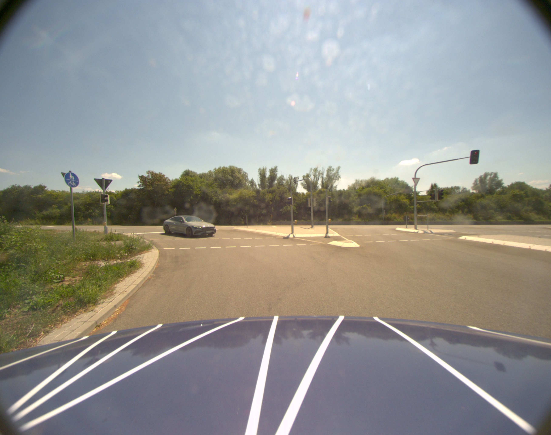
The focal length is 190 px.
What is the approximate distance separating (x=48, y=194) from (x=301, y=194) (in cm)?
5267

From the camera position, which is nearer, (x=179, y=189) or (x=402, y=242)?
(x=402, y=242)

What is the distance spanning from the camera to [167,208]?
38.4m

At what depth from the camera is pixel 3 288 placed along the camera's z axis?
340 centimetres

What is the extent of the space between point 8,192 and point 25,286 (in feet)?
197

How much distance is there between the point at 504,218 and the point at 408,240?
5625 centimetres

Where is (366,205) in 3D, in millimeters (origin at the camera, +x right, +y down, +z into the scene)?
(18923, -3021, 40801)

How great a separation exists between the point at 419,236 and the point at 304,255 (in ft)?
31.9

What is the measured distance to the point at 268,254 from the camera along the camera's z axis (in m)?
8.07

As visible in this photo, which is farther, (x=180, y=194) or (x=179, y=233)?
(x=180, y=194)

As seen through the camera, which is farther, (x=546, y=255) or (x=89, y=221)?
(x=89, y=221)

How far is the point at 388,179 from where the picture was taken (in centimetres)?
5956

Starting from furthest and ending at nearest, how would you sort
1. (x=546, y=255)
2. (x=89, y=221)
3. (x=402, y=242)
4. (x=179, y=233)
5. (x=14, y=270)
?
(x=89, y=221), (x=179, y=233), (x=402, y=242), (x=546, y=255), (x=14, y=270)

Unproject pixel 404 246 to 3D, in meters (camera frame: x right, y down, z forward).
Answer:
(6.03, 1.29, 9.16)

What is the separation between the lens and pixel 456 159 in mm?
15477

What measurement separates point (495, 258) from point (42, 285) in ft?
41.5

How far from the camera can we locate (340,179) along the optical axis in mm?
52032

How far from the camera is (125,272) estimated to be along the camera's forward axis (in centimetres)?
513

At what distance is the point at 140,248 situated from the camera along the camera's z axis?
8179 millimetres

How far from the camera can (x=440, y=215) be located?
42906 mm

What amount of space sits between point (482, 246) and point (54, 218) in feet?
198

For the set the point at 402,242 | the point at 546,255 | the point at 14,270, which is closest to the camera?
the point at 14,270

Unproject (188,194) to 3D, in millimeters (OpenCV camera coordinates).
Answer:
(-17934, -5045, 39331)
